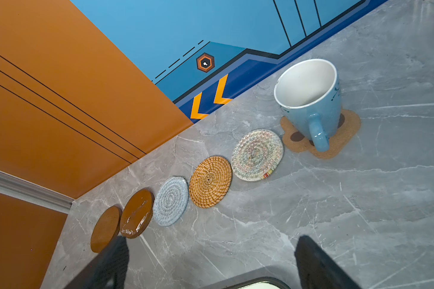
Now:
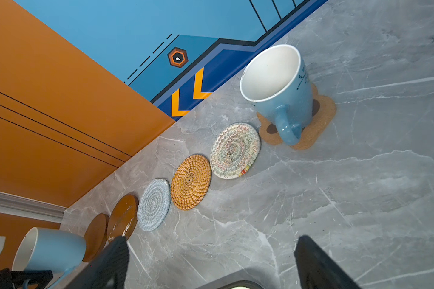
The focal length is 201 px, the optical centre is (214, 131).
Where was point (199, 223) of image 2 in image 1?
[218, 221]
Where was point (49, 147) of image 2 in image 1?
[69, 136]
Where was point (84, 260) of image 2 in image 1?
[94, 250]
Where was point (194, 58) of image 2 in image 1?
[220, 64]
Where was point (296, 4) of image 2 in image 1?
[321, 24]
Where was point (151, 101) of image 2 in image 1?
[173, 101]
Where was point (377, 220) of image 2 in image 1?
[401, 228]
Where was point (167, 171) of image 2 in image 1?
[185, 169]
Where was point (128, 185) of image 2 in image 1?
[142, 180]
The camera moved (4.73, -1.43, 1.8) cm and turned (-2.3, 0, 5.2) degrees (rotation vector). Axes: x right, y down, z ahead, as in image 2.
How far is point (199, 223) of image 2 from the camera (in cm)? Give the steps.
Match in image 1: (218, 221)
Lens distortion: small, but non-square pixels can throw off triangulation
Depth: about 35.2 cm
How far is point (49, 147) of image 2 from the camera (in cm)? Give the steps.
Match in image 1: (69, 136)
Lens distortion: small
With the camera's turn undone = (69, 136) rotated by (2.3, 0, -5.2) degrees = (70, 141)
Shift in x = 70 - 49 = 21 px
Pixels from centre = 70 - 214 = -144 px
Depth = (focal length * move right - pixels from centre * move ahead) / shift = (201 * 4.73 - (-144) * 1.8) / 21 = (950.73 - (-259.2)) / 21 = 1209.93 / 21 = 57.6 cm
